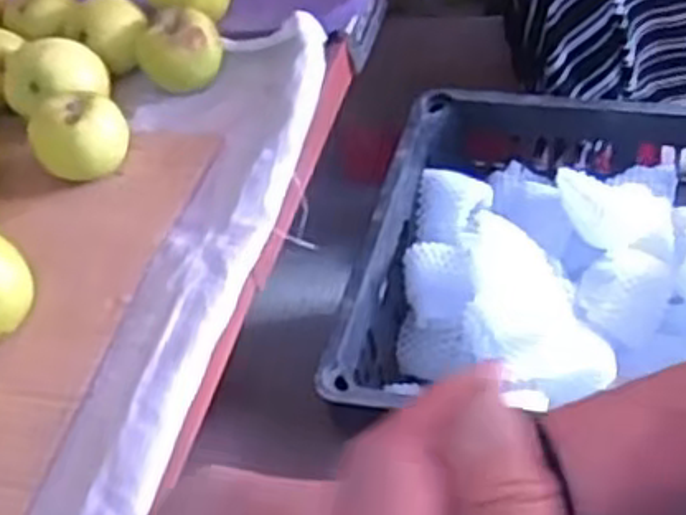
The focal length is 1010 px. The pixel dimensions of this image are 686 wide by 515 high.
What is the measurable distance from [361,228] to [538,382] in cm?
52.0

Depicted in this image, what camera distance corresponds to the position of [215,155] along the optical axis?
73.0cm

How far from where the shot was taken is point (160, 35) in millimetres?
757

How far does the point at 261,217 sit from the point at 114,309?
109mm

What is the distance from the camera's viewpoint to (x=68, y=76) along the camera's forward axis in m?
0.75

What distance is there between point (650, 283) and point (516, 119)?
0.20 meters

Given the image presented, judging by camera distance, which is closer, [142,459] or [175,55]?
[142,459]

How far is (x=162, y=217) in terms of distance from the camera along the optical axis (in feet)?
2.25

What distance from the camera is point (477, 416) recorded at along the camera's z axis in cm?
23.7

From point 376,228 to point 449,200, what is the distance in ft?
0.29

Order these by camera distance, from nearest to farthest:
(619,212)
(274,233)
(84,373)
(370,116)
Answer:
(84,373)
(274,233)
(619,212)
(370,116)

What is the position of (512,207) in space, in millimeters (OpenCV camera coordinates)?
(157, -46, 923)

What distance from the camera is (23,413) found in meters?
0.59

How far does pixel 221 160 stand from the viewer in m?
0.72

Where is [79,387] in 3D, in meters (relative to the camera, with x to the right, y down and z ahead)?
(-0.146, 0.073, 0.598)

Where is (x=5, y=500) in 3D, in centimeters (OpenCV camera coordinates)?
(-17.4, 12.7, 56.1)

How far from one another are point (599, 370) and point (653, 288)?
101 millimetres

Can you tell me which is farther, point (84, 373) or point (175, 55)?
point (175, 55)

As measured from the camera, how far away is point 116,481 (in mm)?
541

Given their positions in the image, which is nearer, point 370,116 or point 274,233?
point 274,233

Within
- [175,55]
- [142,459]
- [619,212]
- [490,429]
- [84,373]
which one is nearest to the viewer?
[490,429]

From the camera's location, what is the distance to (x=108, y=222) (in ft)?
2.24

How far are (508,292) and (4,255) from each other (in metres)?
0.35
